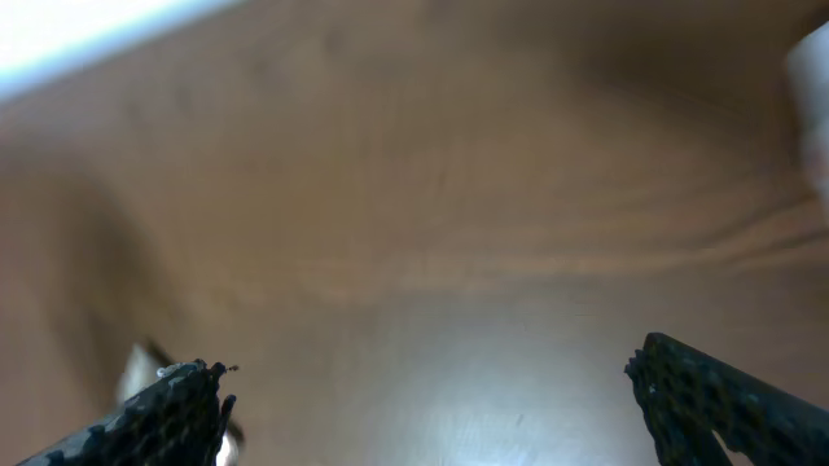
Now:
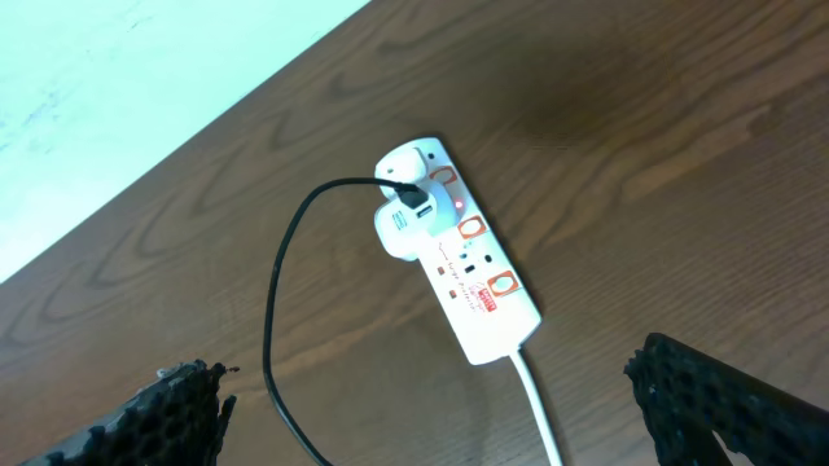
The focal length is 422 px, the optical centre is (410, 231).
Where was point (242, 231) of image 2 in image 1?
[510, 53]
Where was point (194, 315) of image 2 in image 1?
[407, 148]
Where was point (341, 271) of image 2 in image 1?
[674, 159]
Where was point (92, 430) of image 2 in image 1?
on the gripper
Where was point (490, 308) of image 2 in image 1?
out of view
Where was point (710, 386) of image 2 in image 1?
on the gripper
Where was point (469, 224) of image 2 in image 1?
out of view
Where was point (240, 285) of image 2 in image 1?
[490, 129]
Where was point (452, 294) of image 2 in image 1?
out of view
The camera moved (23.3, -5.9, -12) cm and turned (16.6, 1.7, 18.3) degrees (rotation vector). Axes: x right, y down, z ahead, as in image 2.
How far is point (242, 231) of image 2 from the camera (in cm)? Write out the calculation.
In image 1: (510, 53)
Lens distortion: small
Corrected for the turn = (510, 53) rotated by (-16.6, -1.7, -18.3) degrees = (452, 165)
Parallax in x = 452 - 242 = 210 px
Pixels from centre = 452 - 410 = 42 px
Depth = (focal length * move right - pixels from centre * move ahead) / parallax = (422 * 23.3 - 42 * (-12)) / 210 = (9832.6 - (-504)) / 210 = 10336.6 / 210 = 49.2 cm
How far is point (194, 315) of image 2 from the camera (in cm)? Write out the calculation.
In image 1: (407, 148)
Lens distortion: small
Corrected for the turn = (407, 148) rotated by (-16.6, -1.7, -18.3) degrees = (388, 276)
Parallax in x = 388 - 194 = 194 px
Pixels from centre = 388 - 410 = -22 px
Depth = (focal length * move right - pixels from centre * move ahead) / parallax = (422 * 23.3 - (-22) * (-12)) / 194 = (9832.6 - 264) / 194 = 9568.6 / 194 = 49.3 cm
